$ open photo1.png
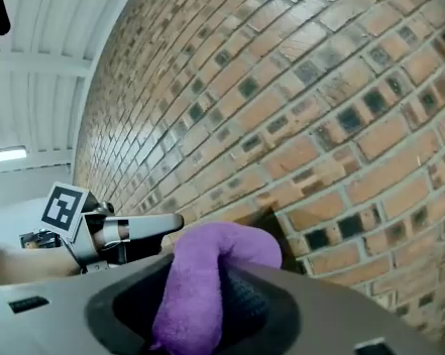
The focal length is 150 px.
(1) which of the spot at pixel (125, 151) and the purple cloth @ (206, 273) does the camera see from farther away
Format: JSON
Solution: {"value": "spot at pixel (125, 151)"}
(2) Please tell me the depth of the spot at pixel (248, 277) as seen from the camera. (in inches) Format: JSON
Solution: {"value_in": 2.8}
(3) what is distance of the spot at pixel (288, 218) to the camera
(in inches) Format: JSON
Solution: {"value_in": 12.9}
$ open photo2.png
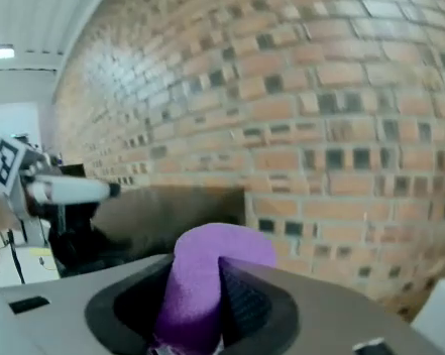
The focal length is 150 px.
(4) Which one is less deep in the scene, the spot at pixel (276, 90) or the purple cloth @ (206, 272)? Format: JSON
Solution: {"value": "purple cloth @ (206, 272)"}
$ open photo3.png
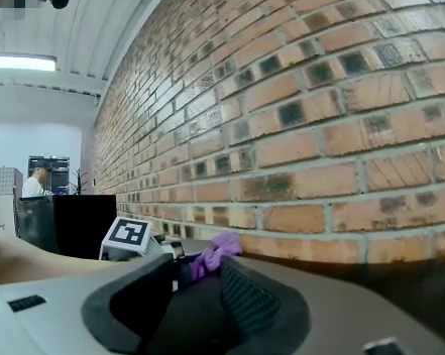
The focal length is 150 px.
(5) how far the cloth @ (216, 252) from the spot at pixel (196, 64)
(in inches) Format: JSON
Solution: {"value_in": 20.7}
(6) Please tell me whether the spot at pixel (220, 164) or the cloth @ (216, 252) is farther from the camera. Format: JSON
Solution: {"value": "spot at pixel (220, 164)"}
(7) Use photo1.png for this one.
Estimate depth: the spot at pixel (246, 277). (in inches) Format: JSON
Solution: {"value_in": 2.8}
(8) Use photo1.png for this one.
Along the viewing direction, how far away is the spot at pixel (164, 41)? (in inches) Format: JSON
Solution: {"value_in": 16.8}
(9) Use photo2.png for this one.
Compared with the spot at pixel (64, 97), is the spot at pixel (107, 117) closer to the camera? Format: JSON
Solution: {"value": true}
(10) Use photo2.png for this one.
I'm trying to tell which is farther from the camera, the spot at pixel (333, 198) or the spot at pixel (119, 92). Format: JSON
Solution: {"value": "spot at pixel (119, 92)"}
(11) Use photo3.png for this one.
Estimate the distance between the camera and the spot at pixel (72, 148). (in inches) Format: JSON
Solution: {"value_in": 73.8}
